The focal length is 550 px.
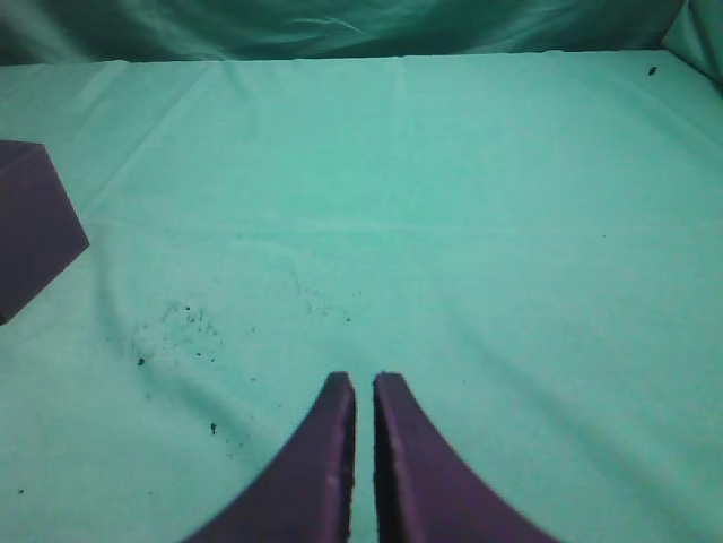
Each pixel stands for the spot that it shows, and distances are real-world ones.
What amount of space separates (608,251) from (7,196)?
1.203 feet

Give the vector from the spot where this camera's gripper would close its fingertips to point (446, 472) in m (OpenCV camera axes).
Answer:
(0.013, 0.006, -0.043)

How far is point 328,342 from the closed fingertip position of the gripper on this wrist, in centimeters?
19.1

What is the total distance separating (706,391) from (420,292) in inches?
5.99

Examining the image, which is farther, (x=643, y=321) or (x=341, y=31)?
(x=341, y=31)

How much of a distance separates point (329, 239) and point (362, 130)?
6.56 inches

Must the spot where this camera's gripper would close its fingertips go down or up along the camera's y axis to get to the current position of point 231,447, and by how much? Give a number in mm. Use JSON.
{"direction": "down", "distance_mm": 66}

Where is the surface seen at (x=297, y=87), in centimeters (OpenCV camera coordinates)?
(-7.3, -17.9, 60.8)

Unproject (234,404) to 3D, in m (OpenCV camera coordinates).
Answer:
(-0.065, 0.077, 0.280)

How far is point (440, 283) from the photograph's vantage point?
0.341m

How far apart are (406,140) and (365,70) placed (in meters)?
0.180

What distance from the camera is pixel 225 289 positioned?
1.154 ft

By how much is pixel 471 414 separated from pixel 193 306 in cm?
17.9

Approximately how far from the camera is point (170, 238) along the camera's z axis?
0.401m

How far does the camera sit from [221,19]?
689 mm

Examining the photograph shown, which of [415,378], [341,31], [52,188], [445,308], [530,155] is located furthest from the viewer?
[341,31]

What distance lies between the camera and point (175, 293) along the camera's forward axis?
35.2 cm

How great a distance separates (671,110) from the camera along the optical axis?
498mm

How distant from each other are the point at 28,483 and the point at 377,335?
0.591ft

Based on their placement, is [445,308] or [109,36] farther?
[109,36]

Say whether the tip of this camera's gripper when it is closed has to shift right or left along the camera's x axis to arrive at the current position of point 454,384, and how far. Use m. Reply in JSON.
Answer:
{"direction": "right", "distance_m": 0.047}

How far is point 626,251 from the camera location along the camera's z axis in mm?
351

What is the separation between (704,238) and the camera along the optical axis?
1.169ft

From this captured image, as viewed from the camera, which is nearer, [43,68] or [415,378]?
[415,378]

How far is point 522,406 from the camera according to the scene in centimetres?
26.7

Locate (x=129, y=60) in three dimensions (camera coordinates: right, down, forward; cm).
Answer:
(-31.1, -25.2, 74.1)

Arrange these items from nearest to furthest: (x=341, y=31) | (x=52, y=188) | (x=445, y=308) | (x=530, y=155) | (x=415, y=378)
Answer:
1. (x=415, y=378)
2. (x=445, y=308)
3. (x=52, y=188)
4. (x=530, y=155)
5. (x=341, y=31)
